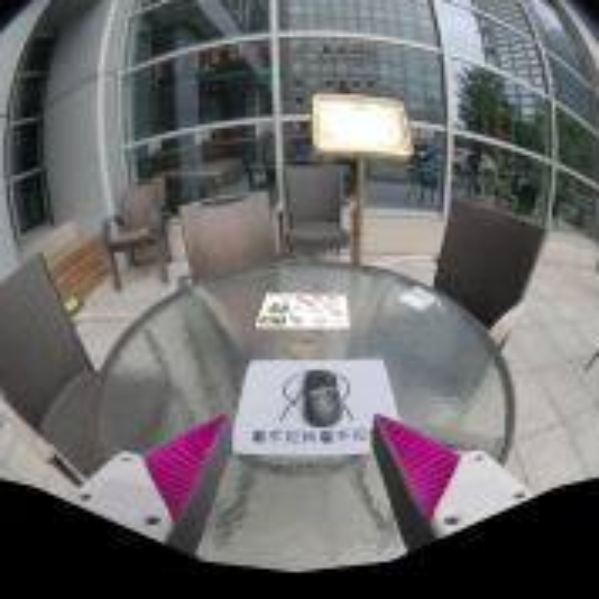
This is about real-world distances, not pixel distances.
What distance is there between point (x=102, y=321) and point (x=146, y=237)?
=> ~73.8in
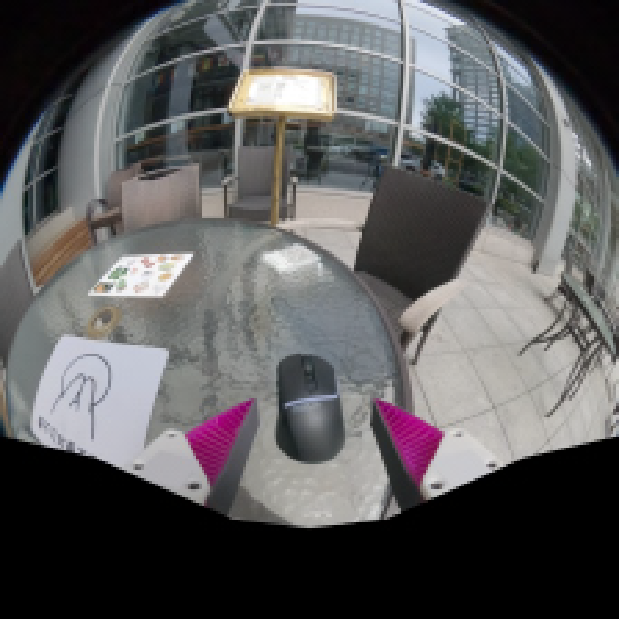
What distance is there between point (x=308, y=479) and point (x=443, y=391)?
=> ~49.3in
